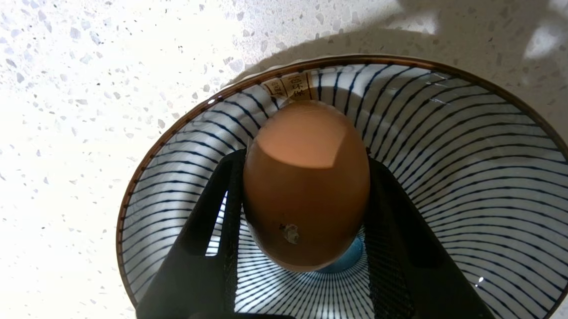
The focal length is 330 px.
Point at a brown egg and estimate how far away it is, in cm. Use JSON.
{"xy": [306, 185], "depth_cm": 9.3}
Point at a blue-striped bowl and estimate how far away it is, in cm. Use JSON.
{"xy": [475, 175], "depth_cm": 13.2}
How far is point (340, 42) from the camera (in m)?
0.117
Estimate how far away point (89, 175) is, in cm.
15.0
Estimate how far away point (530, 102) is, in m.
0.123
